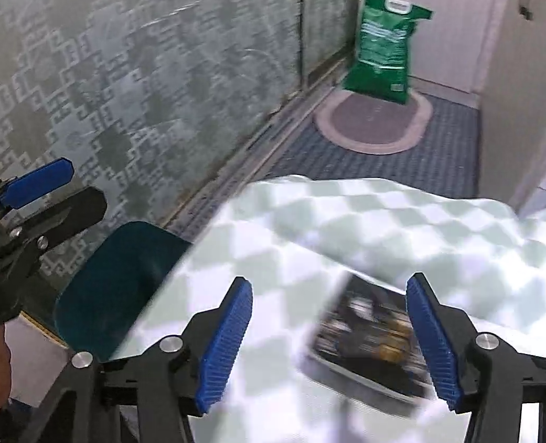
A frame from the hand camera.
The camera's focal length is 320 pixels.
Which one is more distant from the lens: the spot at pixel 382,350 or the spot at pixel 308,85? spot at pixel 308,85
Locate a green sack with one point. 387,50
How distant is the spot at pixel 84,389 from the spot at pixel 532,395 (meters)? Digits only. 0.111
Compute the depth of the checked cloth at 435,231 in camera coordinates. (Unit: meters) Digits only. 0.210
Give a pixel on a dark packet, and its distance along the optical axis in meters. 372,335, 0.154 meters
